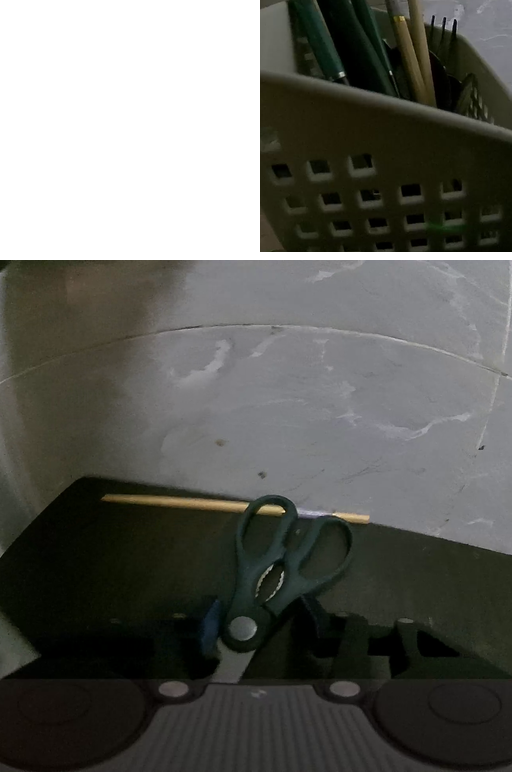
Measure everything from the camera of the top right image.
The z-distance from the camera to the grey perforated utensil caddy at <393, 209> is 3.0 inches.
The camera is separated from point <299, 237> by 3.2 inches.
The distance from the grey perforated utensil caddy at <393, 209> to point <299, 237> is 1.1 inches.
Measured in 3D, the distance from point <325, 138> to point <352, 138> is 0.2 inches.
